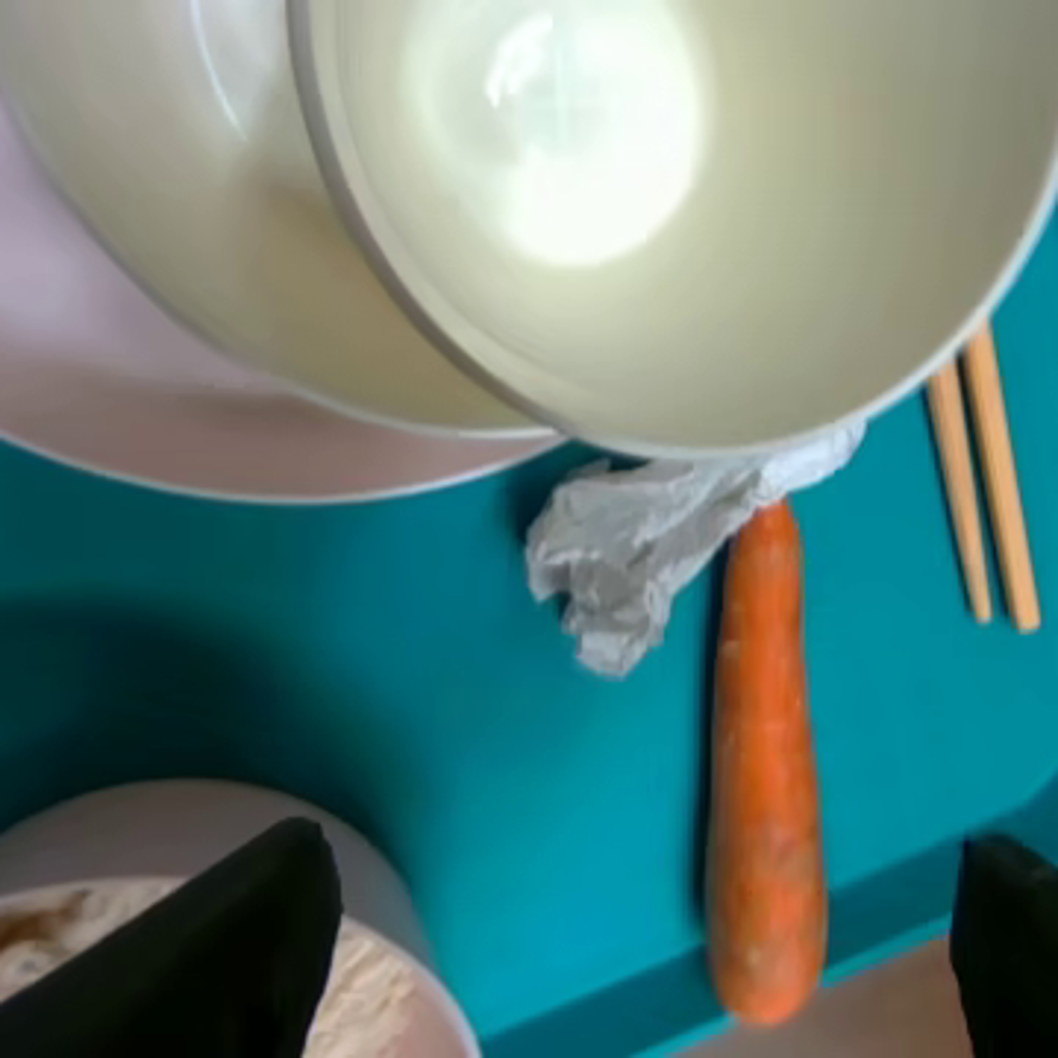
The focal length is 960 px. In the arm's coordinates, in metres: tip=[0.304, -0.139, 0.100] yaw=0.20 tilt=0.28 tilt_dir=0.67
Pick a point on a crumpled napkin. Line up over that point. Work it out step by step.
Crumpled napkin: pixel (633, 559)
Where the gripper would land: (534, 587)
Offset right in the picture ≈ 0.015 m
Offset up in the picture ≈ 0.009 m
Picture right, in the arm's axes = (cos(yaw), sin(yaw)) = (cos(0.20), sin(0.20)) = (0.980, 0.199)
Picture up, in the arm's axes = (-sin(yaw), cos(yaw)) = (-0.199, 0.980)
Move = offset right × picture right + offset up × picture up = 0.015 × (0.980, 0.199) + 0.009 × (-0.199, 0.980) = (0.013, 0.012) m
New position = tip + move = (0.304, -0.139) + (0.013, 0.012) = (0.317, -0.127) m
Length of the move = √(0.013² + 0.012²) = 0.018 m
Lined up before the move (within 0.02 m)? 0.018 < 0.02, so yes
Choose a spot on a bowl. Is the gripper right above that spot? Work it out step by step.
Bowl: pixel (677, 177)
Where the gripper would land: (534, 587)
Offset right in the picture ≈ 0.030 m
Offset up in the picture ≈ 0.067 m
Picture right, in the arm's axes = (cos(yaw), sin(yaw)) = (cos(0.20), sin(0.20)) = (0.980, 0.199)
Picture up, in the arm's axes = (-sin(yaw), cos(yaw)) = (-0.199, 0.980)
Move = offset right × picture right + offset up × picture up = 0.030 × (0.980, 0.199) + 0.067 × (-0.199, 0.980) = (0.016, 0.072) m
New position = tip + move = (0.304, -0.139) + (0.016, 0.072) = (0.320, -0.067) m
Length of the move = √(0.016² + 0.072²) = 0.074 m
Lined up (within 0.02 m)? 0.074 ≥ 0.02, so no
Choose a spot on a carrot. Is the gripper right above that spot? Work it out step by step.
Carrot: pixel (762, 768)
Where the gripper would land: (534, 587)
Offset right in the picture ≈ 0.049 m
Offset up in the picture ≈ -0.051 m
Picture right, in the arm's axes = (cos(yaw), sin(yaw)) = (cos(0.20), sin(0.20)) = (0.980, 0.199)
Picture up, in the arm's axes = (-sin(yaw), cos(yaw)) = (-0.199, 0.980)
Move = offset right × picture right + offset up × picture up = 0.049 × (0.980, 0.199) + (-0.051) × (-0.199, 0.980) = (0.058, -0.040) m
New position = tip + move = (0.304, -0.139) + (0.058, -0.040) = (0.362, -0.179) m
Length of the move = √(0.058² + (-0.040)²) = 0.070 m
Lined up (within 0.02 m)? 0.070 ≥ 0.02, so no
